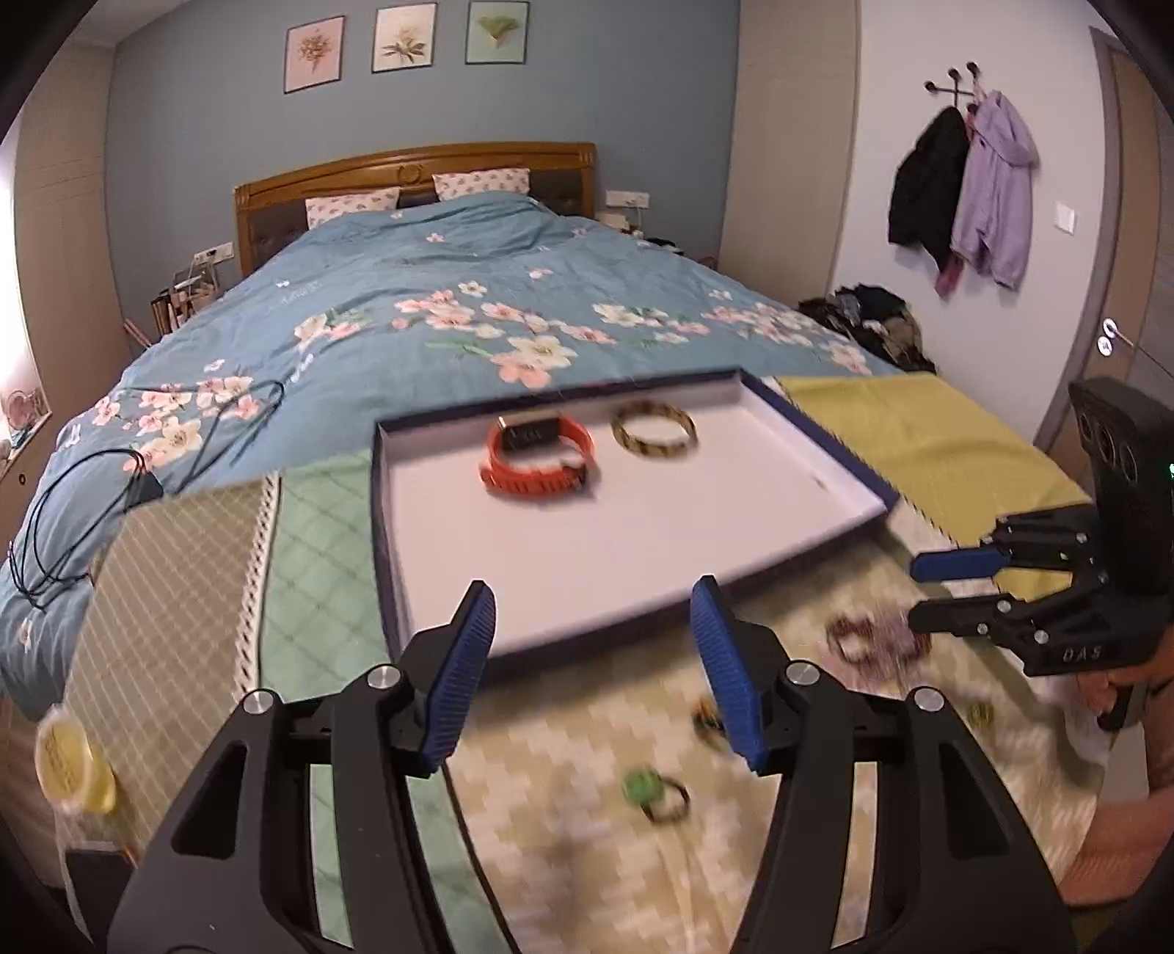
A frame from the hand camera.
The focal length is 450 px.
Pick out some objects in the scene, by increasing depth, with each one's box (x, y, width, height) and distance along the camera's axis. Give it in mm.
1. white tray: [373, 371, 524, 285], 291 mm
2. red wristband: [480, 414, 114, 83], 295 mm
3. brown beaded bracelet: [611, 401, 88, 57], 309 mm
4. floral blue blanket: [0, 192, 893, 525], 634 mm
5. pink patterned pillow: [305, 187, 96, 42], 1471 mm
6. pink patterned pillow: [433, 167, 97, 34], 1709 mm

